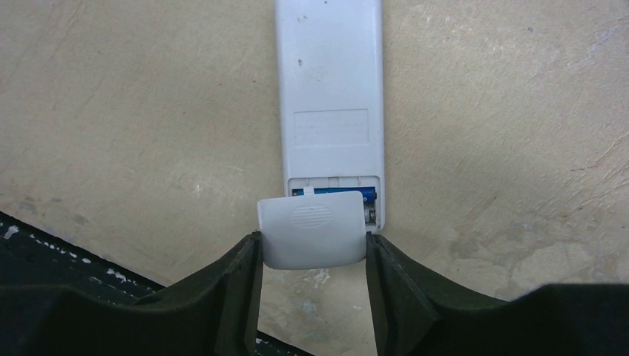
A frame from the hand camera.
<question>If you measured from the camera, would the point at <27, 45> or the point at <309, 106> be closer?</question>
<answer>The point at <309, 106></answer>
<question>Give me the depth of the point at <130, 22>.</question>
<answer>~184 mm</answer>
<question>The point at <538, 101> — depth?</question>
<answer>~172 mm</answer>
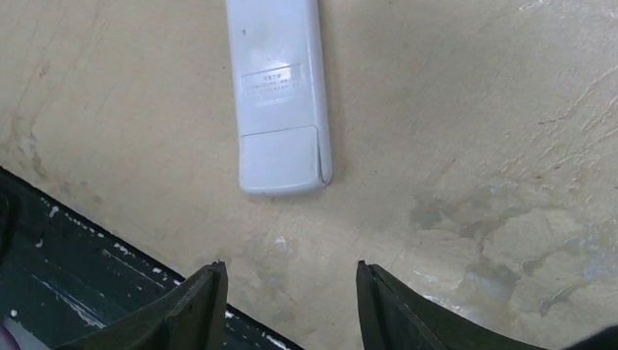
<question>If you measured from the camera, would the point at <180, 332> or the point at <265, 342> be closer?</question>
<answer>The point at <180, 332></answer>
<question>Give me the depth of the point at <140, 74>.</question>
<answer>~299 mm</answer>
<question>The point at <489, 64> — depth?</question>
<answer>~217 mm</answer>
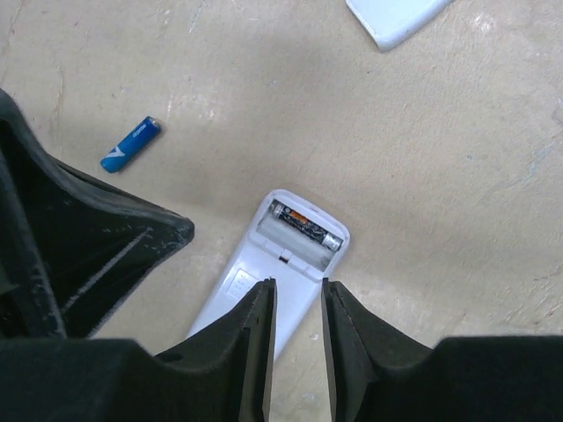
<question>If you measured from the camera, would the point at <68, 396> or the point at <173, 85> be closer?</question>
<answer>The point at <68, 396></answer>
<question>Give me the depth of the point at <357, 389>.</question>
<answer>~68 mm</answer>
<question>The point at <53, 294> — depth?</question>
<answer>~136 mm</answer>
